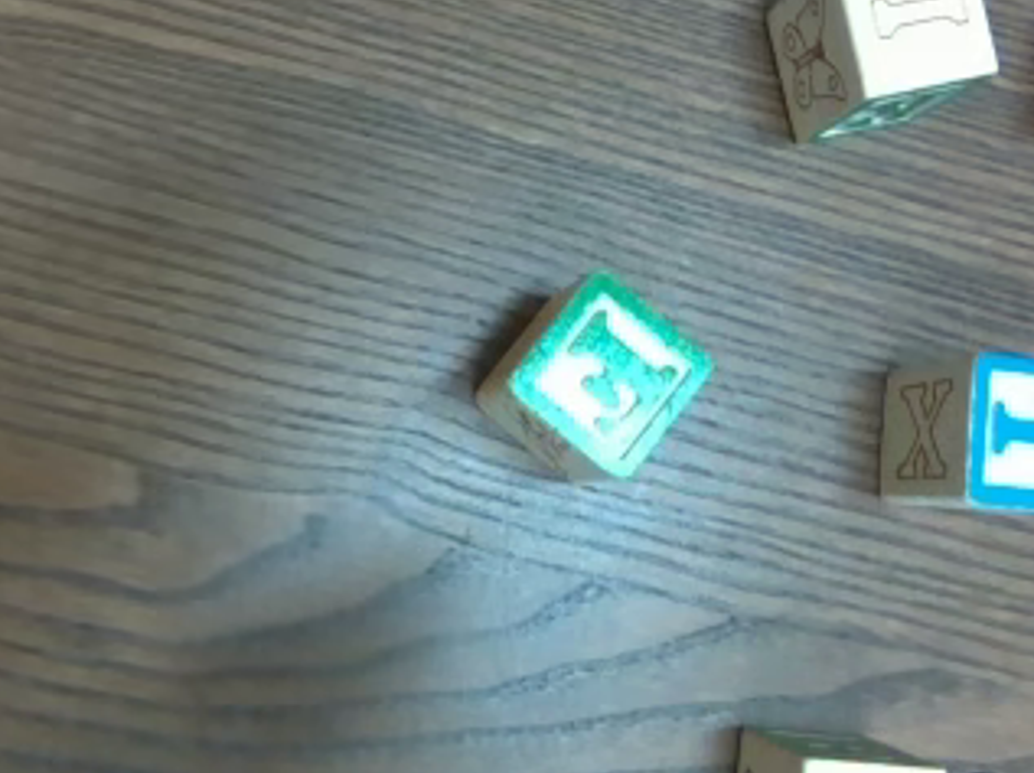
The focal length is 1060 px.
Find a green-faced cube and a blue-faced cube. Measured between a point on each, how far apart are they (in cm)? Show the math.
Green-faced cube: pixel (585, 393), depth ≈ 20.2 cm
Blue-faced cube: pixel (993, 419), depth ≈ 20.9 cm
Offset across the image ≈ 8.3 cm
Depth offset = 20.9 - 20.2 = 0.7 cm
Straight-line distance = √(offset across the image² + depth offset²) = √(8.3² + 0.7²) = 8.3 cm
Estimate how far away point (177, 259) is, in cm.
22.5
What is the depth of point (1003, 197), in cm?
24.5
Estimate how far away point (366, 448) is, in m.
0.228
